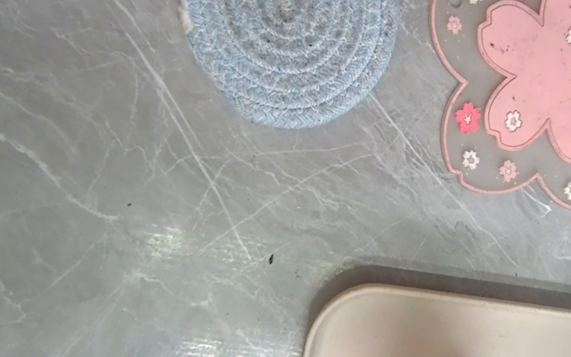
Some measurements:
dist pixel (108, 95) to pixel (360, 337) (m):
0.170
farthest of pixel (29, 355) and the blue-grey coaster at (290, 6):
pixel (29, 355)
3D distance between the blue-grey coaster at (290, 6) and pixel (58, 65) (m):
0.109
pixel (29, 355) / pixel (61, 257) distance (m):
0.048
